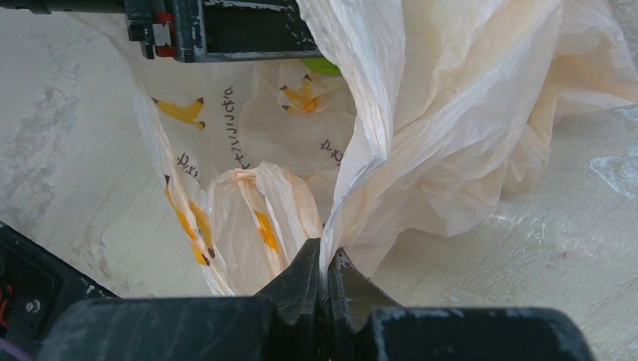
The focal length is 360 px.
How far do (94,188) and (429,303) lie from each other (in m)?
0.359

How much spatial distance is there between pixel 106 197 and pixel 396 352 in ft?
1.377

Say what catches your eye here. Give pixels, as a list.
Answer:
- slick green fruit (326, 66)

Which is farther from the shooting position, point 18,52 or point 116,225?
point 18,52

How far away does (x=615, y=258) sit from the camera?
214mm

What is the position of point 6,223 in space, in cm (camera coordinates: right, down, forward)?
(-37.8, 5.2, 43.6)

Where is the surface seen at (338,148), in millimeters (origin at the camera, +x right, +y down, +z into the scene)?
(16, -25, 281)

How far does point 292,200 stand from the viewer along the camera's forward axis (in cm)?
17.2

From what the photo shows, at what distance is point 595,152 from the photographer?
226 mm

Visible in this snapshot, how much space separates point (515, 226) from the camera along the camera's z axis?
0.237 meters

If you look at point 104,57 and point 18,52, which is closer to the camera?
point 104,57

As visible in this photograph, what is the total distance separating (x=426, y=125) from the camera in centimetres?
14.8

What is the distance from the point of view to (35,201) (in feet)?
1.384

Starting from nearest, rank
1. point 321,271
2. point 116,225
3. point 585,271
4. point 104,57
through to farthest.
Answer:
point 321,271
point 585,271
point 116,225
point 104,57

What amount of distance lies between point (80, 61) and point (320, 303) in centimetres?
47.6

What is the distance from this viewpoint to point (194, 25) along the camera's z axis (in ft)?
0.511

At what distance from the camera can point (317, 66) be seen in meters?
0.274

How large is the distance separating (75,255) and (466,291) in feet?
1.287
